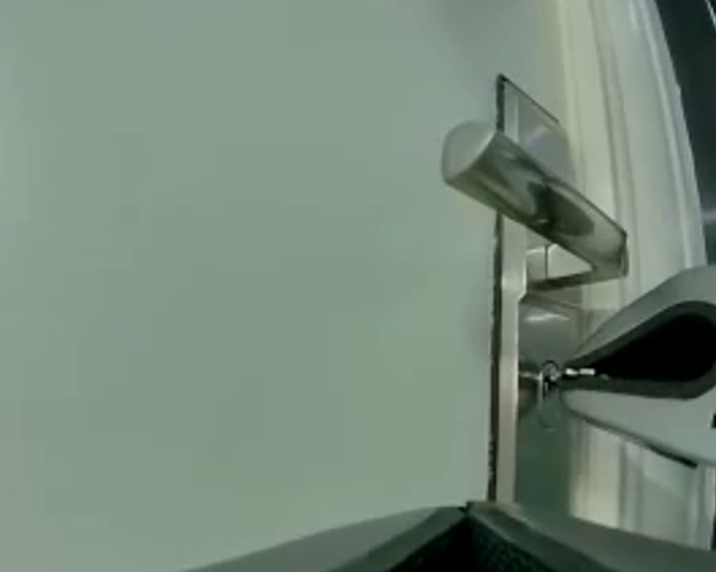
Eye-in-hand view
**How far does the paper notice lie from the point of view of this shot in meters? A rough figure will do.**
No paper notice in view, so I can't say.

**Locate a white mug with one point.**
This photo doesn't show any white mug.

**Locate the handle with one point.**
(524,185)

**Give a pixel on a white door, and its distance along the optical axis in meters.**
(77,245), 0.12 metres

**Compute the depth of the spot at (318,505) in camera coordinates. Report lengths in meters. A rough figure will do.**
0.14 metres.

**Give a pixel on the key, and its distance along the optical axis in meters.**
(541,380), 0.20 metres

